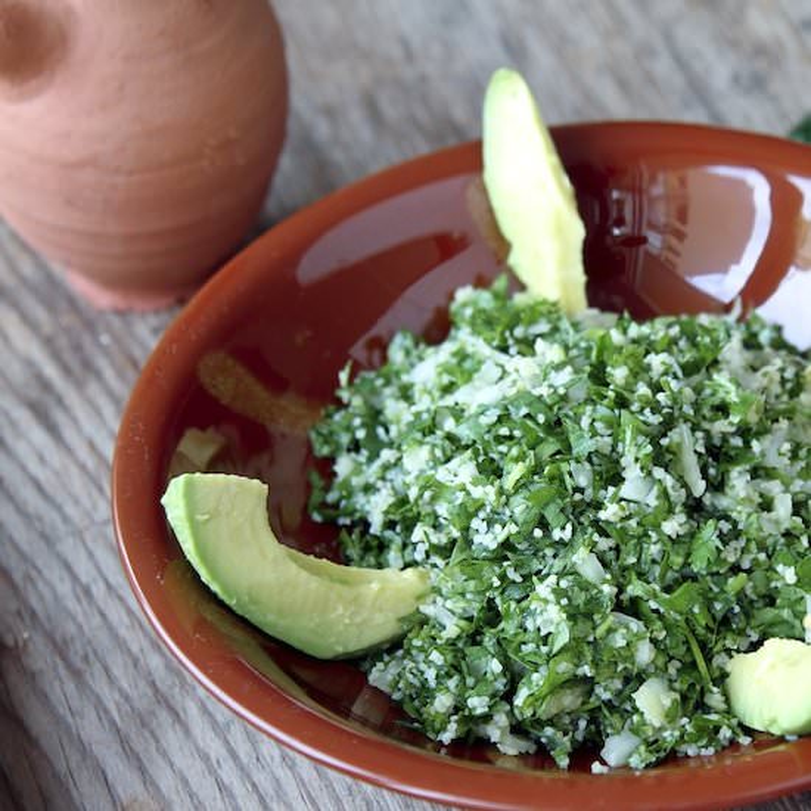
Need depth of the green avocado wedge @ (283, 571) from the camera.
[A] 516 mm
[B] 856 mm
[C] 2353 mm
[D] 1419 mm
A
